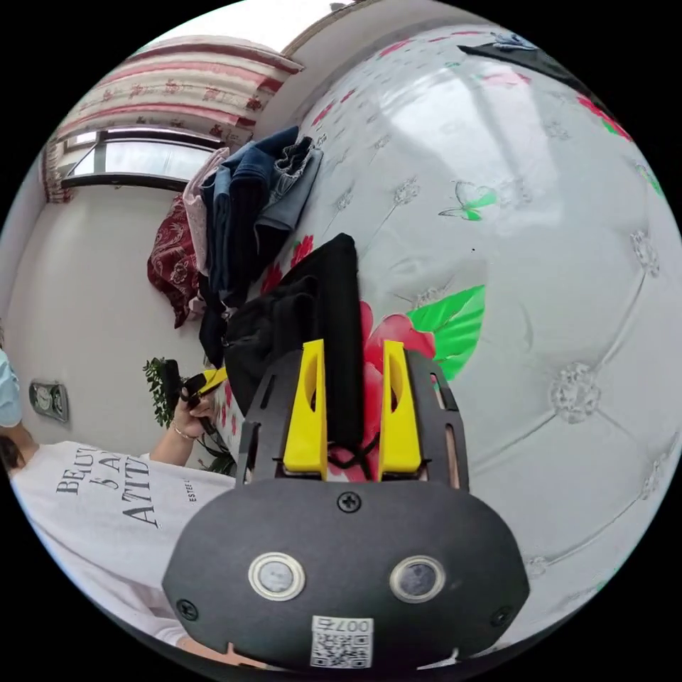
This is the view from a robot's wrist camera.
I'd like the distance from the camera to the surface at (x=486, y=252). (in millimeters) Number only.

110

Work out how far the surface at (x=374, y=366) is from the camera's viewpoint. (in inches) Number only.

7.1

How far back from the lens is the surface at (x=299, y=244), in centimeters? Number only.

34.4

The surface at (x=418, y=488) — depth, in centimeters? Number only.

4.6

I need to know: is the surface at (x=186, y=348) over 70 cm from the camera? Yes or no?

yes

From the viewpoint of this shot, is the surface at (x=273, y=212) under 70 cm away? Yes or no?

yes

